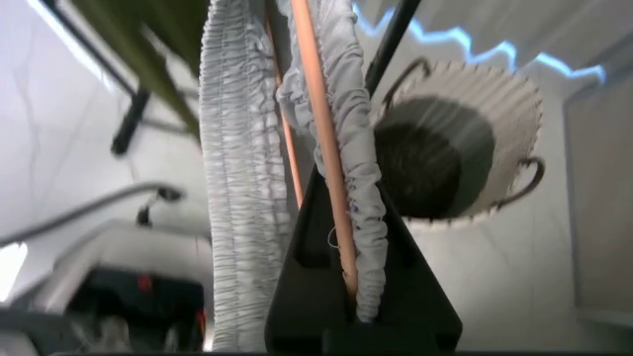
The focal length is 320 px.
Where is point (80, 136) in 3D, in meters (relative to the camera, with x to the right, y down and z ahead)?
(-0.801, -0.142, 1.072)

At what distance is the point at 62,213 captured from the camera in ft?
3.273

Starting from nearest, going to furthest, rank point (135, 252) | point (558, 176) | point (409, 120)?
point (135, 252) → point (409, 120) → point (558, 176)

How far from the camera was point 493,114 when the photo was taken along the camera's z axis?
2.851 feet

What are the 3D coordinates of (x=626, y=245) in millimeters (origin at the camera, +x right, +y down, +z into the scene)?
(1012, 218, 1013)

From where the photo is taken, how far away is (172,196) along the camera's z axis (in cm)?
105.7

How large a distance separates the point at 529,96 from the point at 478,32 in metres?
0.632

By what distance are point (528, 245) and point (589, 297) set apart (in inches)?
9.93

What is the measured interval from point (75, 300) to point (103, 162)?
502mm

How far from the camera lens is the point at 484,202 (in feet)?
2.394

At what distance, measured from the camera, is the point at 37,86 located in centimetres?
109.9

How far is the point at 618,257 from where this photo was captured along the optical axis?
3.373 feet

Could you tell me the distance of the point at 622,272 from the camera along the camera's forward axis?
100.9 centimetres

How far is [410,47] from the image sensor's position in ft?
4.307

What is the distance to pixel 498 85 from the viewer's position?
793 mm

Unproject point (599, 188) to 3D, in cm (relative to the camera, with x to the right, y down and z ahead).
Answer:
(102.1, 3.5, 111.8)

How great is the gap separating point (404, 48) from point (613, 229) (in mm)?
988

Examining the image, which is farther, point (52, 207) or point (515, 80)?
point (52, 207)

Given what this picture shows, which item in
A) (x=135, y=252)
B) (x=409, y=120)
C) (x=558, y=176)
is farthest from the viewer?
(x=558, y=176)

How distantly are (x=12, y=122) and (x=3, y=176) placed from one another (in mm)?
194

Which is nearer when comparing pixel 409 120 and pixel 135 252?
pixel 135 252

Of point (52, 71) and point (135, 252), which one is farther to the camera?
point (52, 71)

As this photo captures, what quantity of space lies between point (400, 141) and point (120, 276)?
0.906 m
